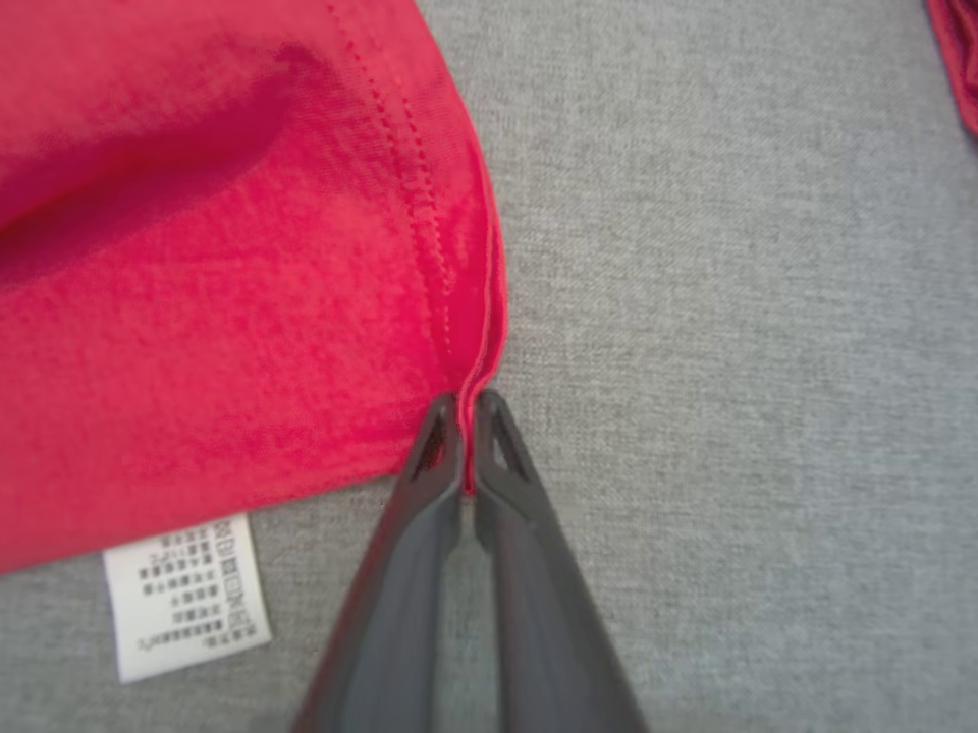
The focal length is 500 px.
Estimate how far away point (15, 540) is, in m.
0.086
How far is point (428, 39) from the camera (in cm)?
10.0
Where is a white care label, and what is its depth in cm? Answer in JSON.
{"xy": [185, 596], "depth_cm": 8.9}
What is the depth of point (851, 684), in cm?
9.5
